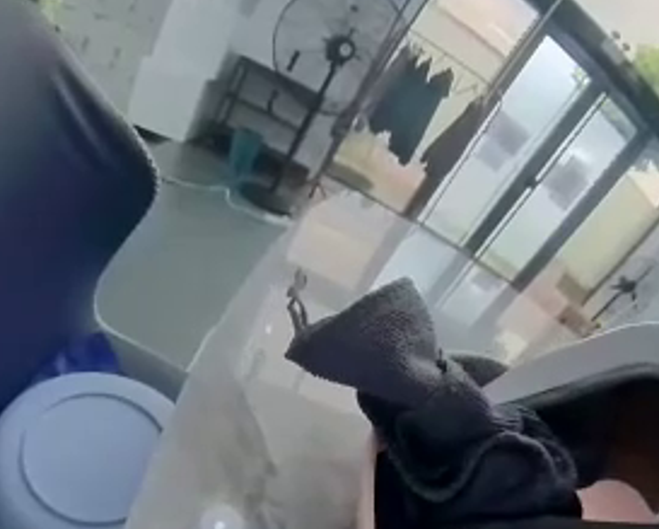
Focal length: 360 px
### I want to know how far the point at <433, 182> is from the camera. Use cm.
355.0

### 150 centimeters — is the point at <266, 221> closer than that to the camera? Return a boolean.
False

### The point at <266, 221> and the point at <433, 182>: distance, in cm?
198.7

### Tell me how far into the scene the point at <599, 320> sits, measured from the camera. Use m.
3.435

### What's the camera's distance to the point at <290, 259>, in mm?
261

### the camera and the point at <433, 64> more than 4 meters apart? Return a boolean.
False

